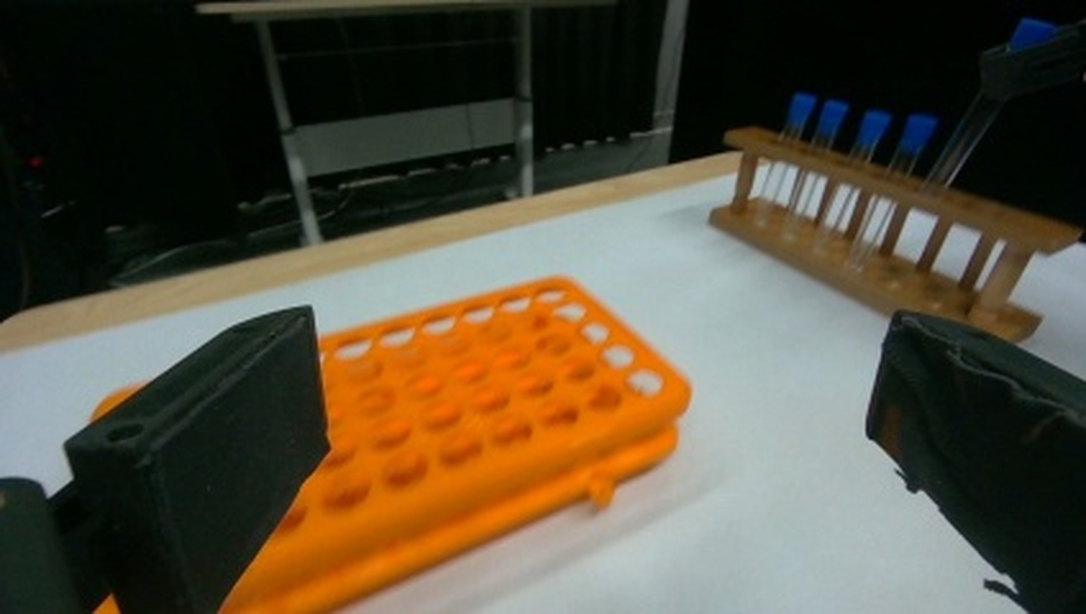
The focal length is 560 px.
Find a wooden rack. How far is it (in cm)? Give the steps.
Position in the image: (895, 285)
Endpoints: (737, 193), (1015, 280)
Apparent size = sqrt((1015 - 737)^2 + (280 - 193)^2) = 291 px
Actual size ≈ 21.3 cm
Depth = focal length * actual size / apparent size = 560 * 21.3 / 291 = 41.0 cm
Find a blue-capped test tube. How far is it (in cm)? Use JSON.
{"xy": [920, 124], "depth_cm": 35.6}
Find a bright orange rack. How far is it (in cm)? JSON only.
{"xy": [508, 402], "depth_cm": 24.7}
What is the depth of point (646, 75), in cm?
261.5
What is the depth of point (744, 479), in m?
0.27
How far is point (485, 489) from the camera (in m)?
0.22
